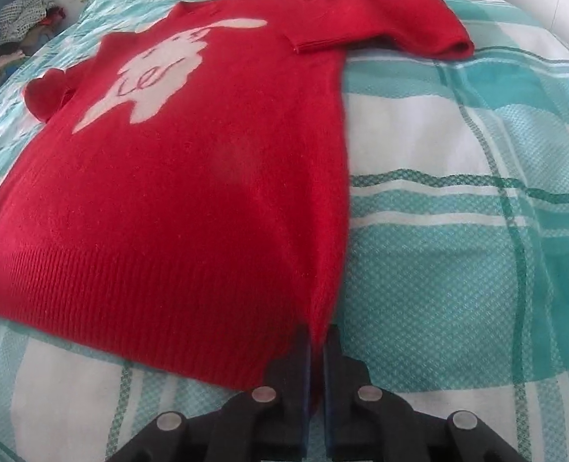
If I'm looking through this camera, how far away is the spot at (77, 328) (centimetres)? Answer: 12.5
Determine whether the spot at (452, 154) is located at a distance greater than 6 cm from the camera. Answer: Yes.
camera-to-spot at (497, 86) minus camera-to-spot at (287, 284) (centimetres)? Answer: 5.7
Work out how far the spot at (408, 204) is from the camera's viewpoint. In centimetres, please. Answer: 12.5
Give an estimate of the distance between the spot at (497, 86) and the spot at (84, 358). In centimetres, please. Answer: 32.2
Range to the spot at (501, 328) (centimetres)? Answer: 9.0
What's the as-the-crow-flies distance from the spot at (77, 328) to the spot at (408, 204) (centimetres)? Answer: 17.2
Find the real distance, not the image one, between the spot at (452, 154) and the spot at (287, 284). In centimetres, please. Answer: 10.7
